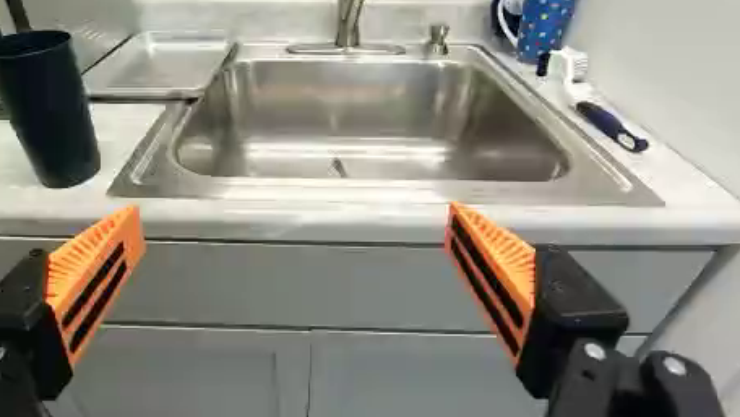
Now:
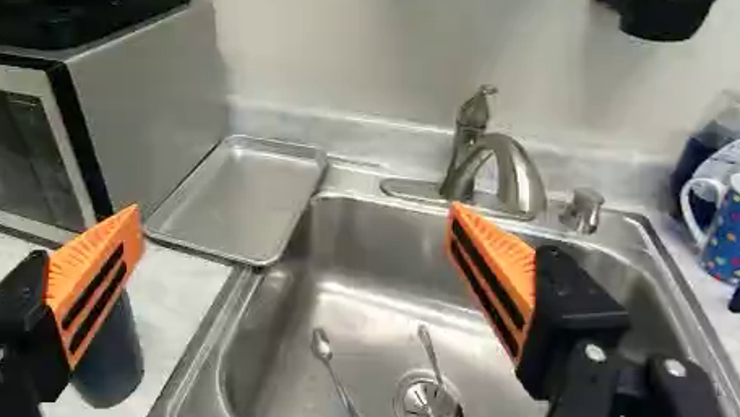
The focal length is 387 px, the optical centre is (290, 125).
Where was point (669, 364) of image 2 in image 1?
on the gripper
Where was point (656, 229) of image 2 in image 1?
[488, 50]
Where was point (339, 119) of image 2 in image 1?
[243, 2]
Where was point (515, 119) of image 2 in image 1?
out of view
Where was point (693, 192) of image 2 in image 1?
[505, 8]
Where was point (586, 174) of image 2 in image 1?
[438, 19]
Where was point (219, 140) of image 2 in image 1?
[131, 34]
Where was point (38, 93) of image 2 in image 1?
out of view
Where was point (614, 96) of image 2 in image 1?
out of view
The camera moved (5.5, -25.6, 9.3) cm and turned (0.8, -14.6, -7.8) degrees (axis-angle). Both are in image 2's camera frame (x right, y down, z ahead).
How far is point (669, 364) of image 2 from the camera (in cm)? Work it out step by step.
Match in image 1: it moves with the camera, so can't triangulate
Depth by eye ~ 9.9 cm
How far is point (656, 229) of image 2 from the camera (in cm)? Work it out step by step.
Match in image 1: (488, 50)
Lens distortion: too large to triangulate
Depth by eye ~ 62.4 cm
